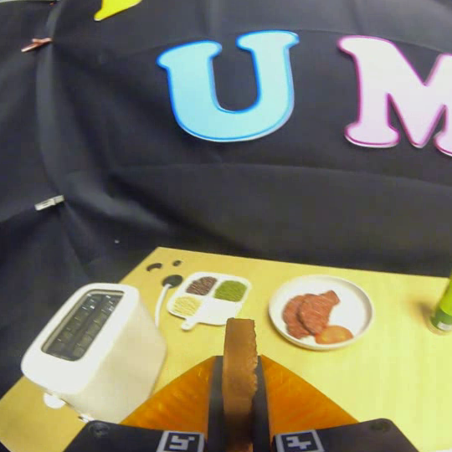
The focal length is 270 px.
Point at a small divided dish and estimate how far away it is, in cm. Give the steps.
Location: (209, 300)
Opposite edges: (167, 304), (248, 293)
Span in pixels = √((248 − 167)² + (304 − 293)²) = 82 px
Physical span ≈ 17.5 cm
Distance = focal length × physical span / span in pixels = 270 × 17.5 / 82 = 57.6 cm
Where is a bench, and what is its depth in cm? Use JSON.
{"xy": [435, 377], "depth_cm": 33.8}
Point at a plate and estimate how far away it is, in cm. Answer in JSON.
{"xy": [351, 311], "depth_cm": 51.5}
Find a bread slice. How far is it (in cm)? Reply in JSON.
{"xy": [238, 367], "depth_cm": 10.7}
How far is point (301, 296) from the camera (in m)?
0.548
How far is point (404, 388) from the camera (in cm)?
33.7
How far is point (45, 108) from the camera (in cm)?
58.3
